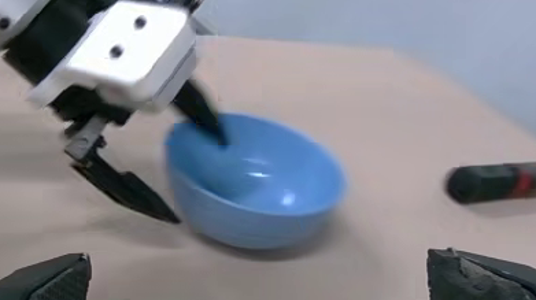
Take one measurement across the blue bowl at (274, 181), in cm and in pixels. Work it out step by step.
Real size ≈ 12.4 cm
Edges: (170, 181), (344, 181)
Size in the image = 344 − 170 = 174 px
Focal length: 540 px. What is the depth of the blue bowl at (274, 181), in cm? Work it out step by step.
Depth = focal length × real size ÷ size in the image = 540 × 12.4 ÷ 174 = 38.5 cm
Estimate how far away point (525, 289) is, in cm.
7.4
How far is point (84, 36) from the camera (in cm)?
26.9
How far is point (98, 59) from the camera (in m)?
0.258
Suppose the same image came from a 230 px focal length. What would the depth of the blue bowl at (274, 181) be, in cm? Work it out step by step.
Depth = focal length × real size ÷ size in the image = 230 × 12.4 ÷ 174 = 16.4 cm
